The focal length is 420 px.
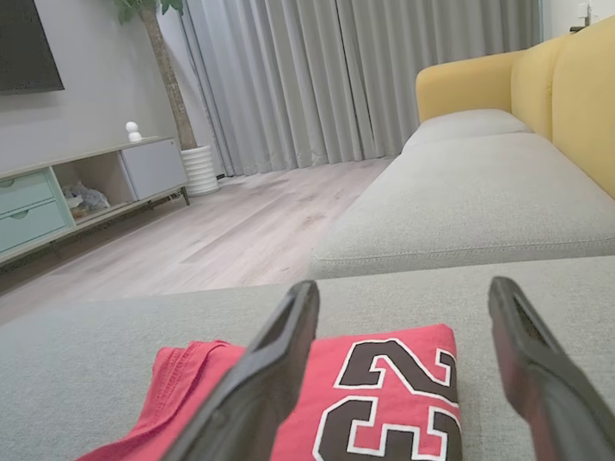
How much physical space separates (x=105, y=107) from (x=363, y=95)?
6.192 feet

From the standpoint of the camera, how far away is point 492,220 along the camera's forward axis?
63.1cm

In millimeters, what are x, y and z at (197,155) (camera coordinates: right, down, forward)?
(-815, -569, 3526)

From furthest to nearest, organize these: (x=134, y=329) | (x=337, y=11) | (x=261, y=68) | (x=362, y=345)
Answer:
(x=261, y=68) > (x=337, y=11) > (x=134, y=329) > (x=362, y=345)

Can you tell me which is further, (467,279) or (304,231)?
(304,231)

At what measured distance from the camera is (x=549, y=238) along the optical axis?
22.03 inches

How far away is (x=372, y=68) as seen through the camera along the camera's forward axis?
3.57m

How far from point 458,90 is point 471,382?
8.877ft

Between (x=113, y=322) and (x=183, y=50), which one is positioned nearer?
(x=113, y=322)

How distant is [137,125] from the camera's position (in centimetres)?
325.1

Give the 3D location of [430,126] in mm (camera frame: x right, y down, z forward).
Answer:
(662, -570, 2252)

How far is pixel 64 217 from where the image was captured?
2407mm

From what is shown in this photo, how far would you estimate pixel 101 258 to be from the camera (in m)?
2.39

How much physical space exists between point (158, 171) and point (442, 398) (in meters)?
3.06

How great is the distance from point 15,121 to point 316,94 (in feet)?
6.90

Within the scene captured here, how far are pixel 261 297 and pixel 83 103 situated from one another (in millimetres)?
2976

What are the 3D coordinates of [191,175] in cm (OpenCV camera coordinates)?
(-85.9, -41.6, 351.9)

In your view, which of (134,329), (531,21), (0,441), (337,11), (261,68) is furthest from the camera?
(261,68)

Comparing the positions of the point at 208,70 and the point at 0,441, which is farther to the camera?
the point at 208,70

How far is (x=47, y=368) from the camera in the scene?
1.471 feet

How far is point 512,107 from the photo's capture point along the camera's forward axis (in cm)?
236.2

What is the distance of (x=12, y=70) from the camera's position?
254.1 centimetres

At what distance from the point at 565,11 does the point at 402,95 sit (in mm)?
1481
